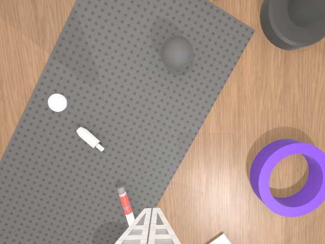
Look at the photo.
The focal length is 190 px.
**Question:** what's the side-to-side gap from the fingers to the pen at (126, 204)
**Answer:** 4.4 centimetres left.

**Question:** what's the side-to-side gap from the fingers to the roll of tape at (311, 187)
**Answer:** 22.0 centimetres right.

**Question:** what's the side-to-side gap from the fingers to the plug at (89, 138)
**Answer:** 8.7 centimetres left.

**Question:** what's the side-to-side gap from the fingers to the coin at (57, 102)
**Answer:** 12.9 centimetres left.

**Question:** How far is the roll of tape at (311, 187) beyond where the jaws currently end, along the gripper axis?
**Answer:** About 12.4 centimetres.

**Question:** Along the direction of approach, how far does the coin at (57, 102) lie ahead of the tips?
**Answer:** About 11.8 centimetres.

